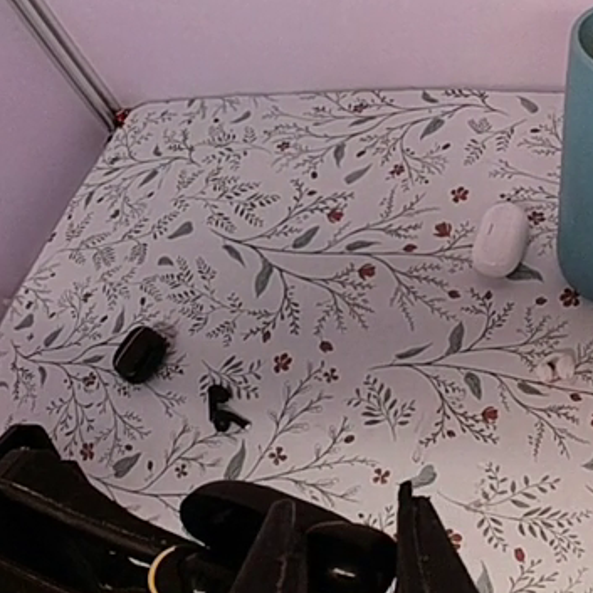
From which side should air be blown at the small white pebble-shaped case @ (501, 241) to move it away from the photo's middle, right or left?
left

If the image were cropped to keep only x >= width / 2, would the small white pebble-shaped case @ (501, 241) be cut out?
no

